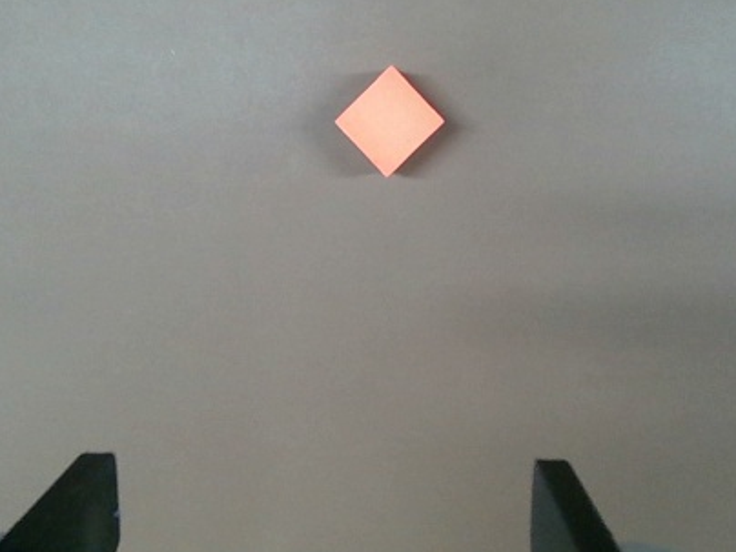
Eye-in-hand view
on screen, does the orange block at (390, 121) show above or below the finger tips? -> above
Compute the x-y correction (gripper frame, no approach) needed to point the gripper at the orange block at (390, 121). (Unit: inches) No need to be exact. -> right by 1 in and up by 4 in
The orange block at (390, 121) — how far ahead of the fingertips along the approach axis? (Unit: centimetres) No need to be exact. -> 39 cm
